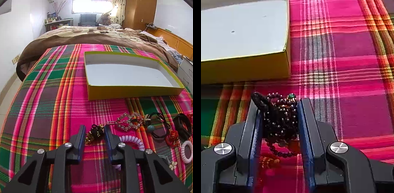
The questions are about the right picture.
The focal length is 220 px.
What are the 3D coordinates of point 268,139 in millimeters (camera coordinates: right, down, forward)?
(-15, 23, 119)

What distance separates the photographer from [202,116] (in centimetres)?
18.2

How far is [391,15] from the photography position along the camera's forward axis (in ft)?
0.74

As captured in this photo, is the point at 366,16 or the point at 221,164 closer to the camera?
the point at 221,164

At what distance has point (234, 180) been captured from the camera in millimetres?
72

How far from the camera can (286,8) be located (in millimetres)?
250

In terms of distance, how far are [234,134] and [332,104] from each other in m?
0.10

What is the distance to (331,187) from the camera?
75 mm

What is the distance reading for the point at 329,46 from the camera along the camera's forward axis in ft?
0.69

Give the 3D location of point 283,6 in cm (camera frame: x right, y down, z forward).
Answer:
(-1.6, -10.7, 25.3)

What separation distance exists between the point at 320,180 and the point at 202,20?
25.5 centimetres

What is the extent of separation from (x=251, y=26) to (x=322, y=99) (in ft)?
0.40

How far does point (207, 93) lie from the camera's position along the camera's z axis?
195 mm

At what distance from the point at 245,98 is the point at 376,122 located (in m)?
0.11

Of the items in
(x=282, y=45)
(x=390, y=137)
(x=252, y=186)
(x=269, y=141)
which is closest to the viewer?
(x=252, y=186)

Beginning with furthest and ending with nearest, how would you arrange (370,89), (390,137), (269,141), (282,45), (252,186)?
(282,45)
(370,89)
(390,137)
(269,141)
(252,186)

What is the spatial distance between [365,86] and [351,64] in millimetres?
26

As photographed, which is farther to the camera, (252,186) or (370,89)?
(370,89)

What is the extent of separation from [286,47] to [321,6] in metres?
0.11

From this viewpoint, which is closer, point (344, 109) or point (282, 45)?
point (344, 109)

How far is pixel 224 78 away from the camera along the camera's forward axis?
7.54 inches

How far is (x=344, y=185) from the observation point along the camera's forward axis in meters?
0.07

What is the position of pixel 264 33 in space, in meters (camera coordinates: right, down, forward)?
(-0.035, -0.066, 0.229)
